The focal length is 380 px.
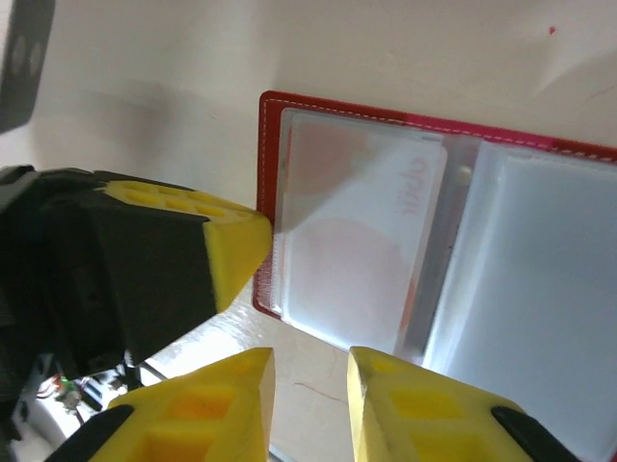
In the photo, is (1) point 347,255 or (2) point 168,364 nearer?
(1) point 347,255

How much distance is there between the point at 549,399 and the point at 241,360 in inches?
4.08

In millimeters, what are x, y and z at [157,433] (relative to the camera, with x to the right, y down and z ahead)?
(-23, 31, 58)

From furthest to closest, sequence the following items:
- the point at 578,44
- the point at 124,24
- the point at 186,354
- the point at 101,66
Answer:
1. the point at 186,354
2. the point at 101,66
3. the point at 124,24
4. the point at 578,44

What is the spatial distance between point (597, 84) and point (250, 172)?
125 millimetres

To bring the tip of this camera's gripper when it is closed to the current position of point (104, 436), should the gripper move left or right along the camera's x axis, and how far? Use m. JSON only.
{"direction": "left", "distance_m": 0.031}

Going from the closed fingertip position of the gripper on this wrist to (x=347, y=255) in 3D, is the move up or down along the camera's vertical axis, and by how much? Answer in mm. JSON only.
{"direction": "up", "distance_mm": 24}

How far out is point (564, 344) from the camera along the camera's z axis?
0.371ft

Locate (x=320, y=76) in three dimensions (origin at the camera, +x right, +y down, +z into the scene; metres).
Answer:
(0.005, -0.056, 0.137)

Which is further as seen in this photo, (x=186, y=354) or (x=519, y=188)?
(x=186, y=354)

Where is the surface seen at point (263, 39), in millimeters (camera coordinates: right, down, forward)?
(-16, -73, 144)

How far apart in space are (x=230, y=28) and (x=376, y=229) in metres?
0.099

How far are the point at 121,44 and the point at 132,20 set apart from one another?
1.5 cm

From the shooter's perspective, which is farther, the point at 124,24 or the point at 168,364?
the point at 168,364

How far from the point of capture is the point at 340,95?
135mm

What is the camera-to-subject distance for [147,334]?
0.416 feet

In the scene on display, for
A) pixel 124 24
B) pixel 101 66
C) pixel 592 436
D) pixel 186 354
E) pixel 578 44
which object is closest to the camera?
pixel 578 44

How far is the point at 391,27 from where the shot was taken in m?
0.118

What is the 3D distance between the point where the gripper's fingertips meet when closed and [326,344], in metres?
0.090

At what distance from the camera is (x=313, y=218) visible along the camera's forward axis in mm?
150

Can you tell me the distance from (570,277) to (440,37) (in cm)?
7.9

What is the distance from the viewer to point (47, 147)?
264mm

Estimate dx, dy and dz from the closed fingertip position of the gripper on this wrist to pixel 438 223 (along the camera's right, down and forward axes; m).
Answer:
(0.042, -0.036, 0.030)

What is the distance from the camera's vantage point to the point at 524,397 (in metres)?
0.125

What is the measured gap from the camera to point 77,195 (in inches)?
4.74

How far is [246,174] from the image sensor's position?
171 mm

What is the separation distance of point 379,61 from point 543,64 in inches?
1.86
